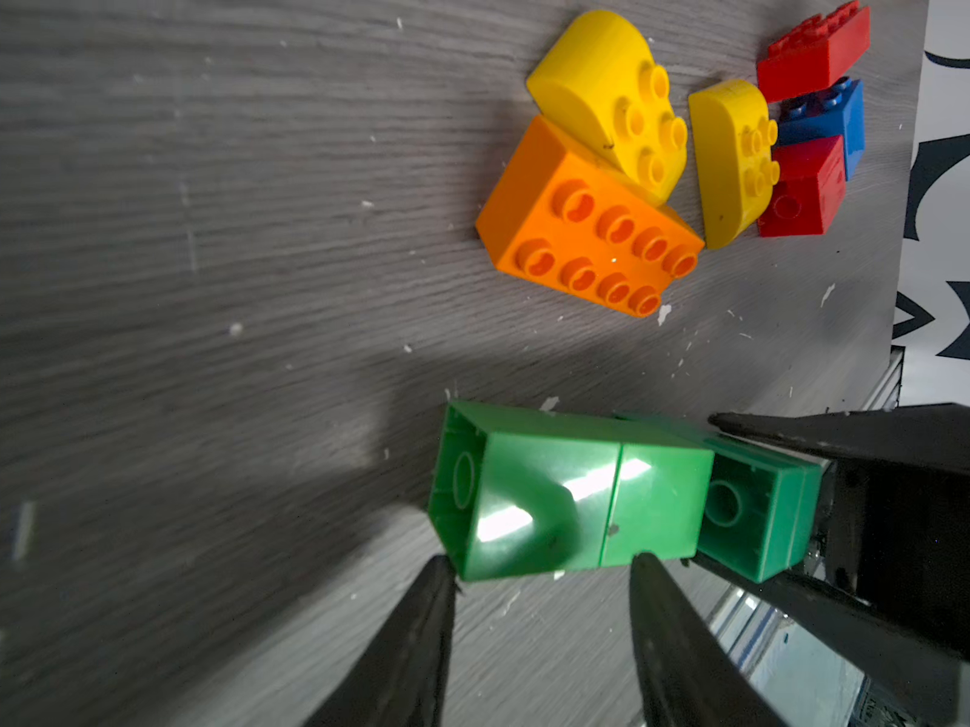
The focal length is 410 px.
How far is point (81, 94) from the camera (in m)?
0.063
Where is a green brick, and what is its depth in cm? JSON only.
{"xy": [555, 491], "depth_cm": 9.6}
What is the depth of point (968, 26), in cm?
45.2
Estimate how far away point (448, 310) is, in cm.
10.9
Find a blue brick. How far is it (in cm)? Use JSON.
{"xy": [822, 114], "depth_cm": 21.1}
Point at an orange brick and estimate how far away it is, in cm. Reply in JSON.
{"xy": [571, 231], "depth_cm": 10.1}
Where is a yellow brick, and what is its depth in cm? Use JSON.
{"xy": [599, 86], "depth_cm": 11.1}
